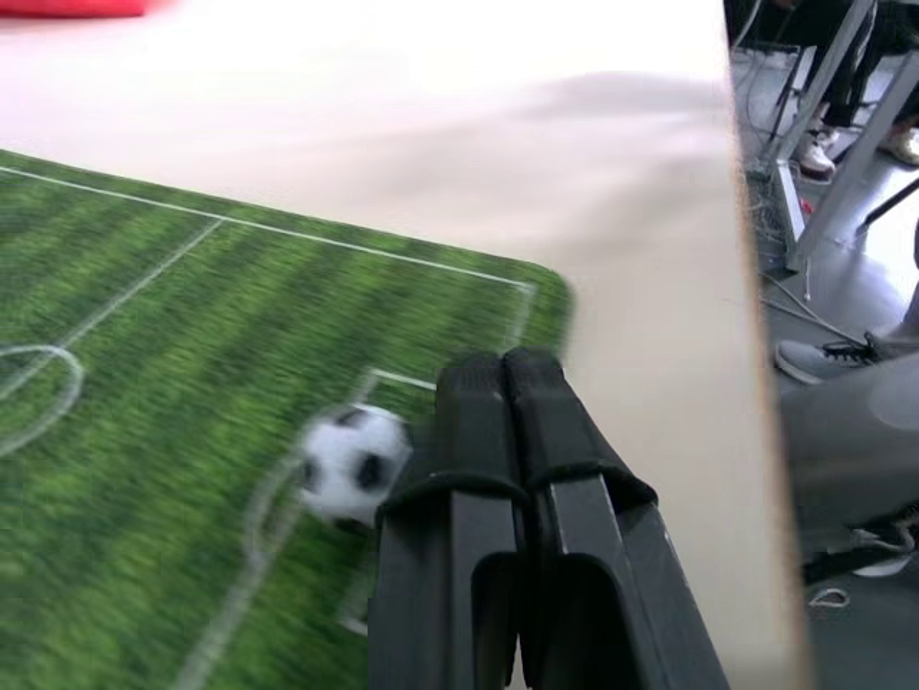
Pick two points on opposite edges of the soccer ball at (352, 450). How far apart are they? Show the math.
True size ≈ 2.1 cm
Edges: (319, 516), (375, 406)
Apparent size = √((375 - 319)² + (516 - 406)²) = 123 px
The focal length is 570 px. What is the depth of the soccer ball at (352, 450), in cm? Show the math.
Depth = focal length · true size / apparent size = 570 · 2.1 / 123 = 9.7 cm
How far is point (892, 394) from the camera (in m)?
0.347
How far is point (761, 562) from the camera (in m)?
0.102
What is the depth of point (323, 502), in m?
0.094
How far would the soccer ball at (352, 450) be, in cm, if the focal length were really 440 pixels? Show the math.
Depth = focal length · true size / apparent size = 440 · 2.1 / 123 = 7.5 cm
